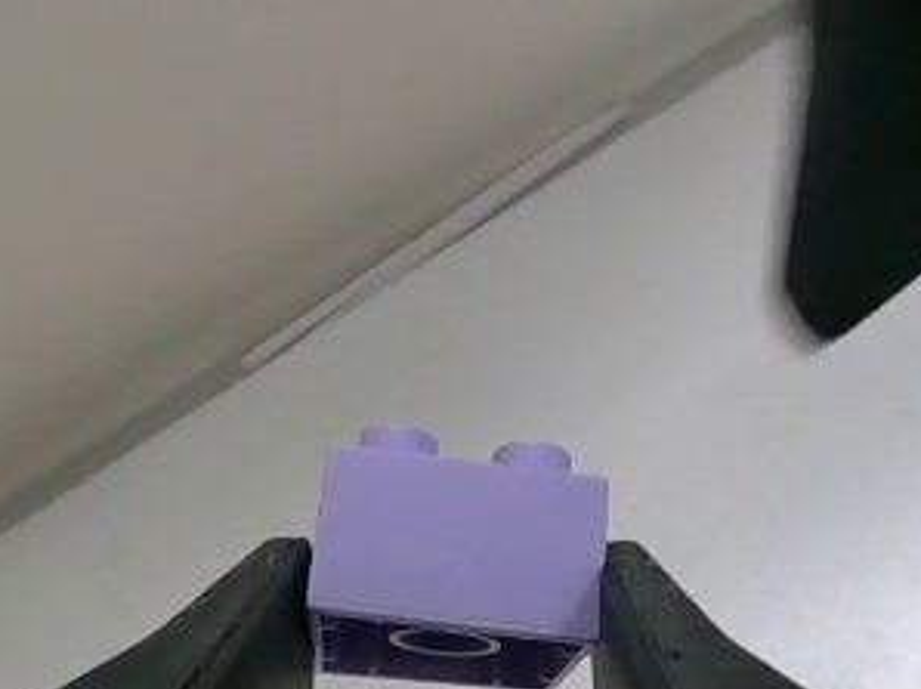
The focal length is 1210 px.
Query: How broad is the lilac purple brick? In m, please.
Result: 0.031 m
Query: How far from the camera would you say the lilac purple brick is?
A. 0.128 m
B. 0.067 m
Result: A. 0.128 m
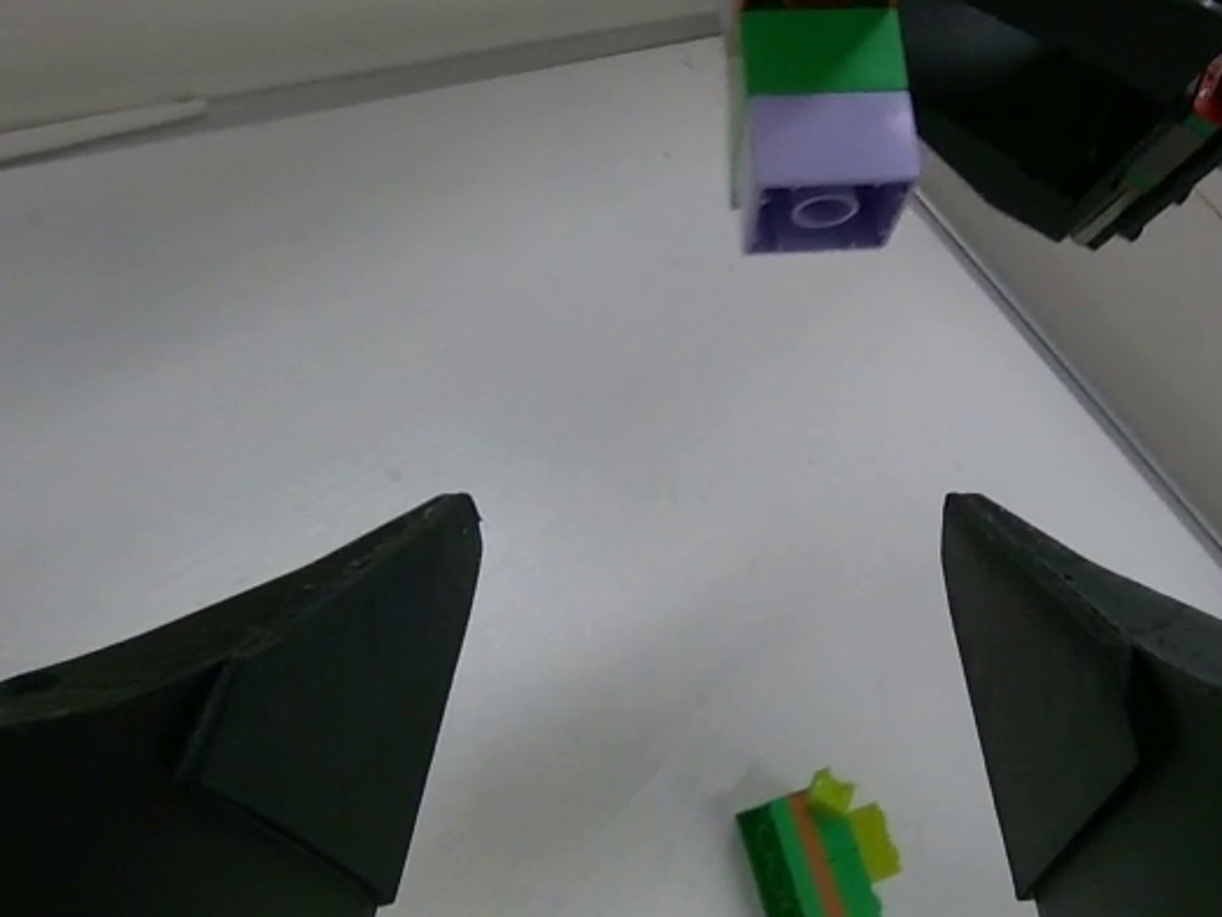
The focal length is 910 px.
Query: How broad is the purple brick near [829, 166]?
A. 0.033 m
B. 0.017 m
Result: A. 0.033 m
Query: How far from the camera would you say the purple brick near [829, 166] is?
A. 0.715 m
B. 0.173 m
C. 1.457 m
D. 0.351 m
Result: B. 0.173 m
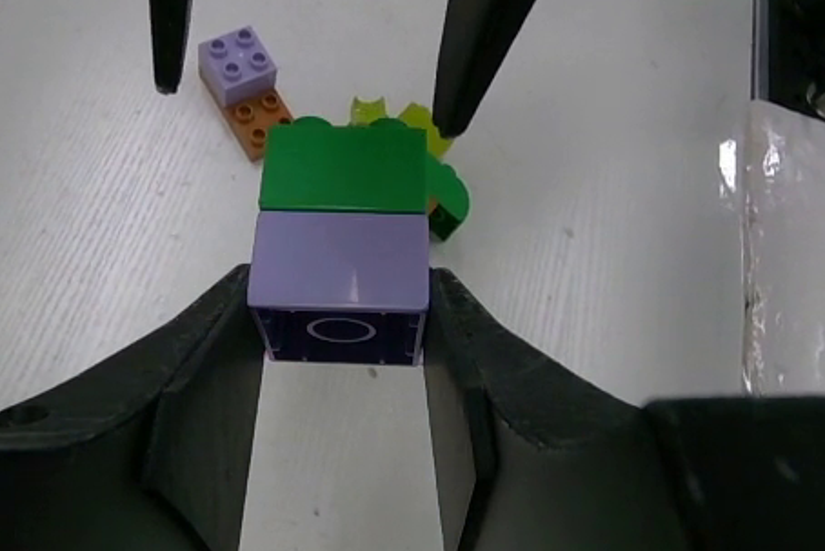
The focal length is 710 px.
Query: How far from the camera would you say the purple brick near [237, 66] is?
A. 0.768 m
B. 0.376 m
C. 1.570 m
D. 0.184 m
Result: B. 0.376 m
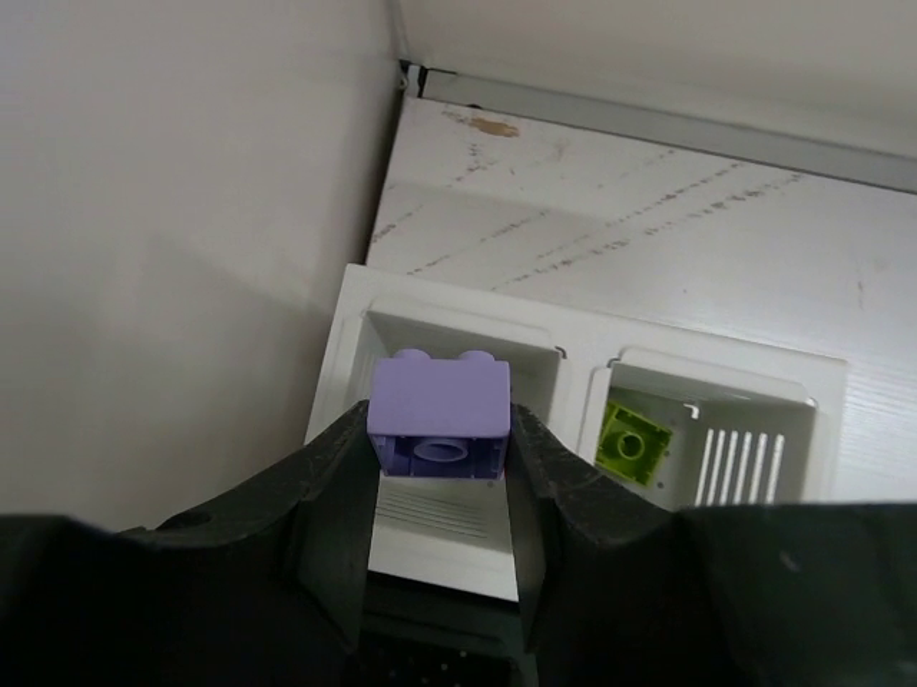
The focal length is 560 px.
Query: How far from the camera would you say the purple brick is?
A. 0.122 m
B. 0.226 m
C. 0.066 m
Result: A. 0.122 m
